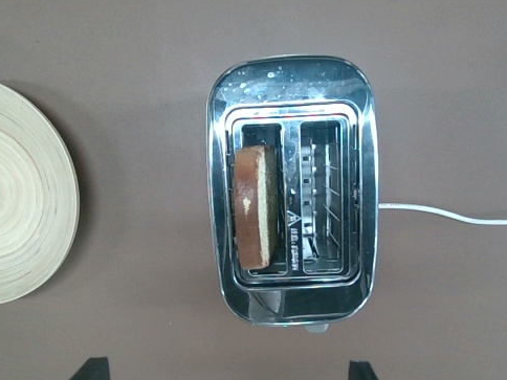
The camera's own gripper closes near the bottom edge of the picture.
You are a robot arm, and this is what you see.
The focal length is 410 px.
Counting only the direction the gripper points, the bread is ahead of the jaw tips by 164 mm.
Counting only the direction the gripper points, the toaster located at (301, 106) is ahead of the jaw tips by 208 mm.
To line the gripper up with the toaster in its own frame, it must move 138 mm up.
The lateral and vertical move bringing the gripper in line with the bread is 9 mm right and 67 mm up.
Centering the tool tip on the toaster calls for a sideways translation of 48 mm right.
